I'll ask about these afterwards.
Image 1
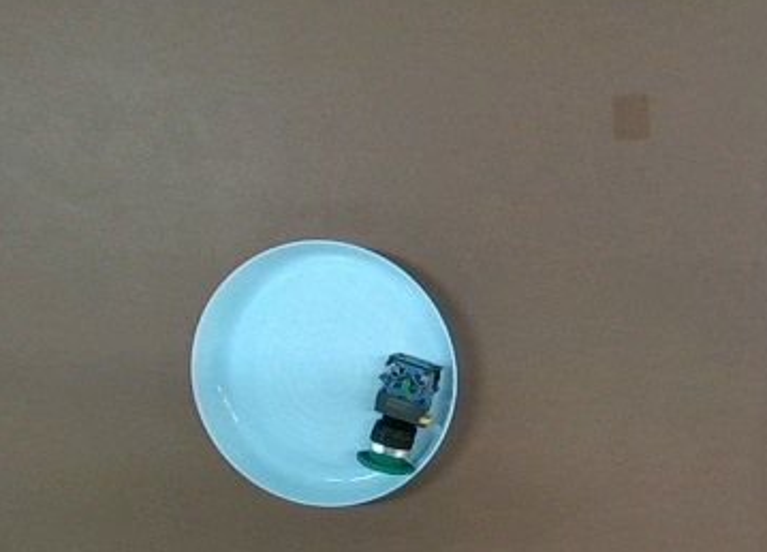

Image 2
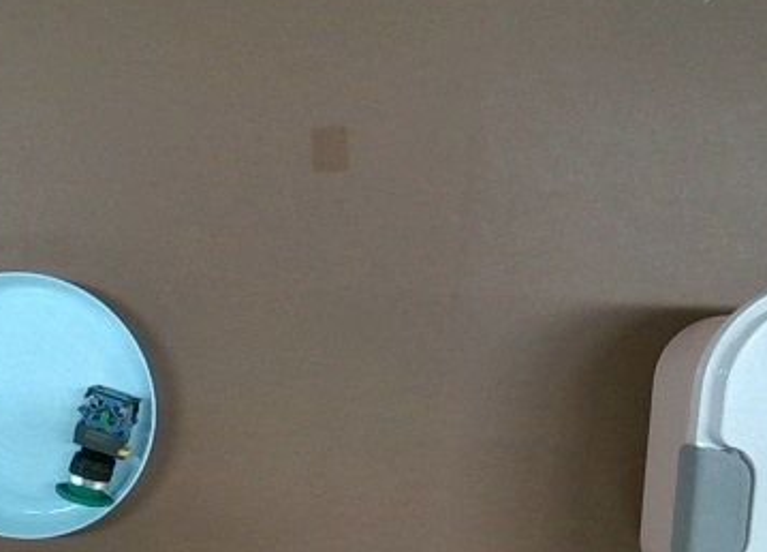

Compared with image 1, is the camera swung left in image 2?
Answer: no
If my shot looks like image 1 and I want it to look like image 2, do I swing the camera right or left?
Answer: right
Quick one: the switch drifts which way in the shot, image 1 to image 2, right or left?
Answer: left
